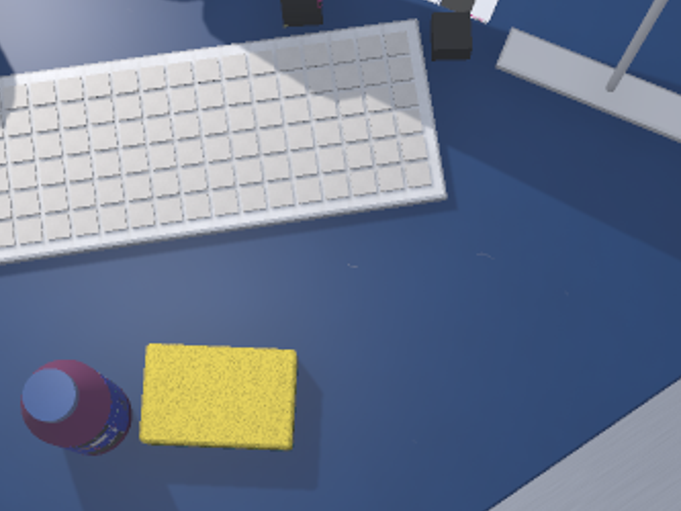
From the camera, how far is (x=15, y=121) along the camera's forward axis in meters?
1.11

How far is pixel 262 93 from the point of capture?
1.11 metres

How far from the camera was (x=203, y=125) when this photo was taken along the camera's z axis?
1.11 m

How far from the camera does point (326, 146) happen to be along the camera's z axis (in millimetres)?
1109

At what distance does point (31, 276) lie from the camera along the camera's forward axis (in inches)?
43.62

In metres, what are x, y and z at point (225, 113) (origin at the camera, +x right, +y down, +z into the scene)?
(-0.079, -0.098, 1.113)

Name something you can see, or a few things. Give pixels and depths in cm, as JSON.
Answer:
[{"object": "block", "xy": [450, 35], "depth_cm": 110.9}, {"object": "keyboard", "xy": [115, 154], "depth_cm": 110.5}]

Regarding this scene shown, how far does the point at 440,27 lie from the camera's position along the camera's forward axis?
3.640ft

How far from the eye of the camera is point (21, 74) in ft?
3.67

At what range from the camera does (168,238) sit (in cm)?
110.2

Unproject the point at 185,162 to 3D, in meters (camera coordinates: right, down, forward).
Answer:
(-0.106, -0.064, 1.104)
